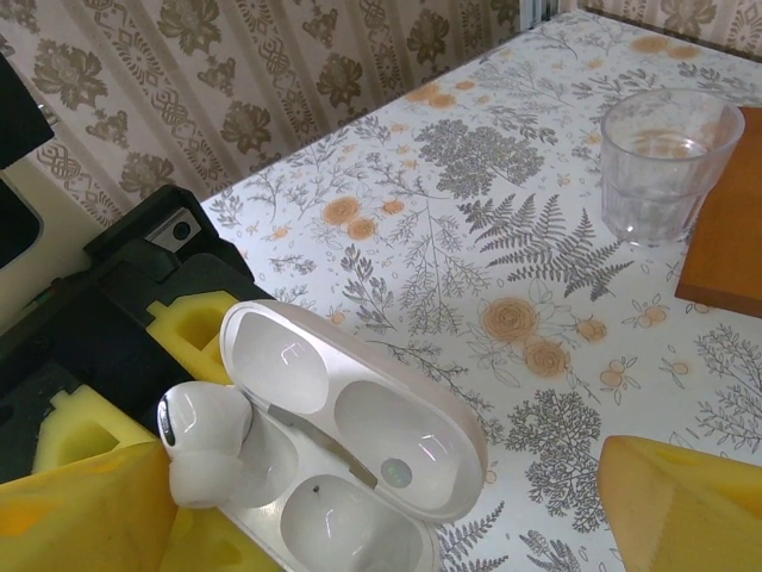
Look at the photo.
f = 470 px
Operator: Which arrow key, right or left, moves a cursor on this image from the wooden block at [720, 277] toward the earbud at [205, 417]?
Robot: Left
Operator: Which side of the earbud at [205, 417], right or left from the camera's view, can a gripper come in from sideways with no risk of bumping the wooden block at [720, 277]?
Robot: Left
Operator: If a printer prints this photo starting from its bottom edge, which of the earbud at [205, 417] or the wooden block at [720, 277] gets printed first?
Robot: The earbud
